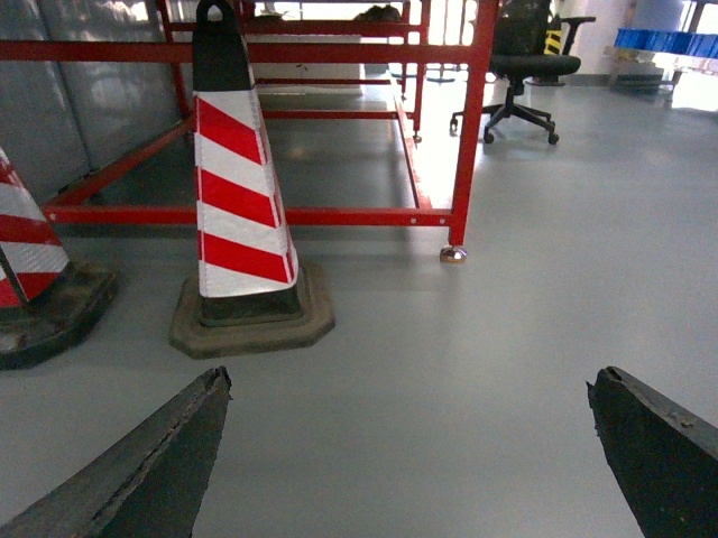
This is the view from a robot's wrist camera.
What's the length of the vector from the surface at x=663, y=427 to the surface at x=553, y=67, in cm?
273.0
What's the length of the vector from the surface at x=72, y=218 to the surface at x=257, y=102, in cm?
76.0
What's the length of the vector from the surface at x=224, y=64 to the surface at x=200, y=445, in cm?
85.8
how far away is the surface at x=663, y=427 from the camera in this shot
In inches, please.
2.9
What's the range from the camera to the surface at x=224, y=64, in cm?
80.4
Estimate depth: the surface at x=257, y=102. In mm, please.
881
